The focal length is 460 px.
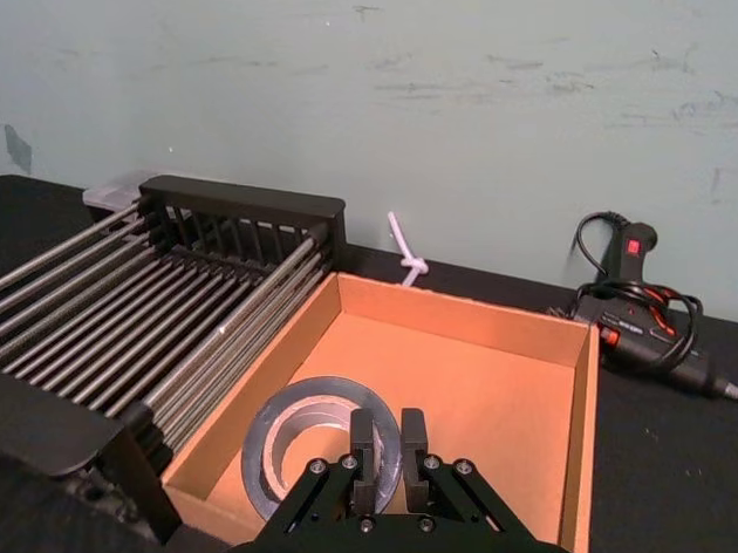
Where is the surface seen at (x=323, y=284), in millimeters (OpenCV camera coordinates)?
(-36, 6, 370)

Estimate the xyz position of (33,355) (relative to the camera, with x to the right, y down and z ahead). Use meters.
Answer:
(-0.263, 0.062, 0.358)

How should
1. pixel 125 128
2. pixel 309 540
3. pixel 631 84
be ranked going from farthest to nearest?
pixel 125 128, pixel 631 84, pixel 309 540

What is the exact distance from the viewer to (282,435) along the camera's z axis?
0.19 metres

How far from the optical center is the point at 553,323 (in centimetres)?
32.5

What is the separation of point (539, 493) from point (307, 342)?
0.612 feet

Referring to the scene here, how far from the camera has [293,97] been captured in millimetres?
443

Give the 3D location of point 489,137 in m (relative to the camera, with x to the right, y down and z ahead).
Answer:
(0.099, -0.115, 0.381)

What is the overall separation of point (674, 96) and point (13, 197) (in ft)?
2.73

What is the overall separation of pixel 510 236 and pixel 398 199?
0.11m

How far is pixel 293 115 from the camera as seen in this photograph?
45.4 cm

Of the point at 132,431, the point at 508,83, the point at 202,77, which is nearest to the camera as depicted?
the point at 132,431

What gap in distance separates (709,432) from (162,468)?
12.74 inches

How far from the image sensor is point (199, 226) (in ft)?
1.45

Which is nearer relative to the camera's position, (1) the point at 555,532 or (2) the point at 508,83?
(1) the point at 555,532

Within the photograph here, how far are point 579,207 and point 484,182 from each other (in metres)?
0.08

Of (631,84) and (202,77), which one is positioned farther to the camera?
(202,77)

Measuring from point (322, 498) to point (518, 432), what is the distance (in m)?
0.19

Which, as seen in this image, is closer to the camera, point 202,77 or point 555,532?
point 555,532

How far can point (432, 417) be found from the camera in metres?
0.30

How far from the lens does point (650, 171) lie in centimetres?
34.3

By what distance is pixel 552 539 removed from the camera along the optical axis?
0.773ft

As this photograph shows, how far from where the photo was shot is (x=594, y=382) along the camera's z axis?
0.27m
